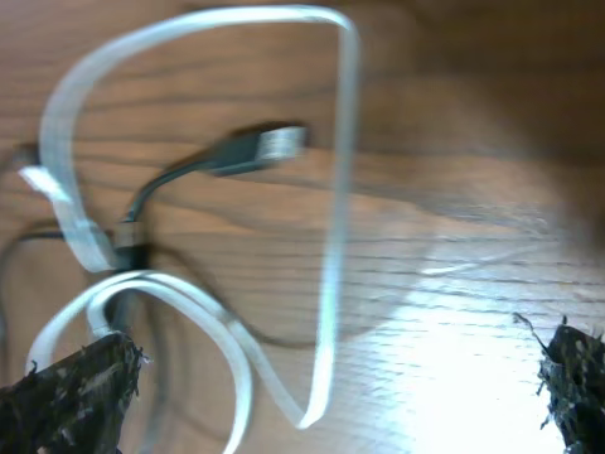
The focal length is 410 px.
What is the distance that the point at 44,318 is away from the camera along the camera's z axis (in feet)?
0.993

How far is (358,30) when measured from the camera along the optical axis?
0.143 meters

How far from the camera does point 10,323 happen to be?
333 millimetres

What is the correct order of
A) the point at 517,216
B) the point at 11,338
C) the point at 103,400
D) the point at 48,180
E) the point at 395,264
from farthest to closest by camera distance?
the point at 11,338, the point at 48,180, the point at 395,264, the point at 517,216, the point at 103,400

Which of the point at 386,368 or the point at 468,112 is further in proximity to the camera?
the point at 386,368

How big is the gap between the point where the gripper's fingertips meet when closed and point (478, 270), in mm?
70

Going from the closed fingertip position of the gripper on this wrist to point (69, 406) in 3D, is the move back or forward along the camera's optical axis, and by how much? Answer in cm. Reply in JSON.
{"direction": "back", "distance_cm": 2.1}

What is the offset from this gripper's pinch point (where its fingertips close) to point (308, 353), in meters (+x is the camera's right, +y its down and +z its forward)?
(-0.004, 0.022, 0.087)

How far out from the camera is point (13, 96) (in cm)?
26.9

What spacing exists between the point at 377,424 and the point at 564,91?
5.57 inches

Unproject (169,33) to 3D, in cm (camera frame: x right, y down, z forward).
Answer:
(-6.0, -8.8, 19.0)

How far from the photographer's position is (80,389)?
7.6cm

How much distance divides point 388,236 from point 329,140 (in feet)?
0.141

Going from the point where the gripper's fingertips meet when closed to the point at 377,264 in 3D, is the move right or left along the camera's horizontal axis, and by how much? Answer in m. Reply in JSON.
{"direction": "right", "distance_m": 0.022}

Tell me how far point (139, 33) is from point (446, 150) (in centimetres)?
15.8

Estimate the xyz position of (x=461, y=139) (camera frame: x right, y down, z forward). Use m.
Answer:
(0.053, -0.029, 0.131)

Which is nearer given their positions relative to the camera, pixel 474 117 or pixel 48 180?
pixel 474 117

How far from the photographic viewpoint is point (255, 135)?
0.574 feet

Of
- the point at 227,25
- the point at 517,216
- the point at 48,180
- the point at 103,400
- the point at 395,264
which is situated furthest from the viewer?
the point at 48,180

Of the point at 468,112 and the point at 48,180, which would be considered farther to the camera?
the point at 48,180

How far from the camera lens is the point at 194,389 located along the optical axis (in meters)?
0.228

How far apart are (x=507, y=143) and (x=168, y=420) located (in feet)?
0.773

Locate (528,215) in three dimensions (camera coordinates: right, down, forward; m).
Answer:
(0.072, -0.004, 0.124)

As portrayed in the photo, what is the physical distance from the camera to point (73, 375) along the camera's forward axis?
0.076m

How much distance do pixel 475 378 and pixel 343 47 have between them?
0.129 m

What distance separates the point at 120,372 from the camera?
90mm

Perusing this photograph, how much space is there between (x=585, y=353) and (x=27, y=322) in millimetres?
358
